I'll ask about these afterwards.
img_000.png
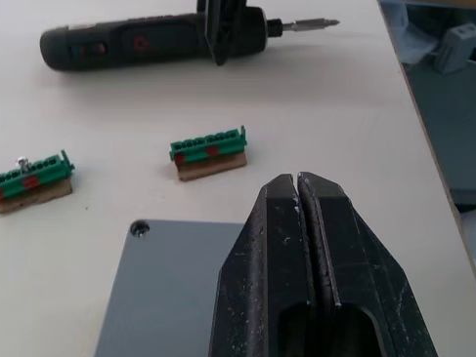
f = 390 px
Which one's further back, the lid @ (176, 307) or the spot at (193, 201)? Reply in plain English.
Of the pair the lid @ (176, 307) and the spot at (193, 201), the one farther out is the spot at (193, 201).
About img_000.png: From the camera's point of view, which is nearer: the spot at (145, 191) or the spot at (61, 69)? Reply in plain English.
Depth-wise, of the spot at (145, 191) and the spot at (61, 69), the nearer is the spot at (145, 191).
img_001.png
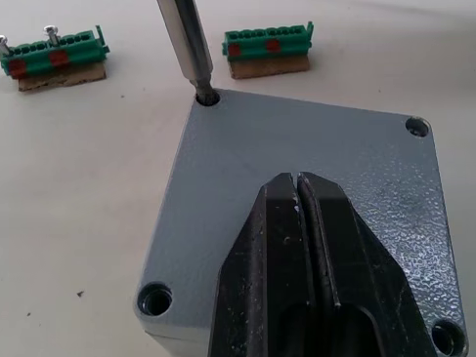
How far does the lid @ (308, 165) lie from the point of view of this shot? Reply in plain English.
Relative to the camera, the lid @ (308, 165) sits at a depth of 10.8 cm.
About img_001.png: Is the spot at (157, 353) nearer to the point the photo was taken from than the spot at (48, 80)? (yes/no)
Yes
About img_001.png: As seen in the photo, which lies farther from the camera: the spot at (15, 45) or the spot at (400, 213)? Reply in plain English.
Of the spot at (15, 45) and the spot at (400, 213), the camera is farther from the spot at (15, 45).
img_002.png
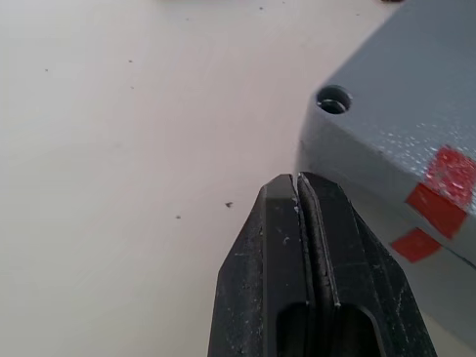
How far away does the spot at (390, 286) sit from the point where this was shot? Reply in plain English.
From where the picture was taken, the spot at (390, 286) is about 6.3 cm away.
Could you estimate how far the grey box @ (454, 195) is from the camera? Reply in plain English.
In camera coordinates, the grey box @ (454, 195) has a depth of 7.0 cm.
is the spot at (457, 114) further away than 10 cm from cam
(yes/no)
No
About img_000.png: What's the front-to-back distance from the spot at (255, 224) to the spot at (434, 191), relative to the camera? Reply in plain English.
The depth gap between the spot at (255, 224) and the farther spot at (434, 191) is 16.0 cm.
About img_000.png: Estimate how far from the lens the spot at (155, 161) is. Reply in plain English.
The depth of the spot at (155, 161) is 25.1 cm.
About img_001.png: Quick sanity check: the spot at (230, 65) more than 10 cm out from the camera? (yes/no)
Yes
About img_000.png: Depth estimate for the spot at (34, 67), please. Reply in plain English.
Measured from the camera, the spot at (34, 67) is 31.7 cm away.
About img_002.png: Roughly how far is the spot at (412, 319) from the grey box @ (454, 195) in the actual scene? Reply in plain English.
A string stretched from the spot at (412, 319) to the grey box @ (454, 195) would measure 2.6 cm.
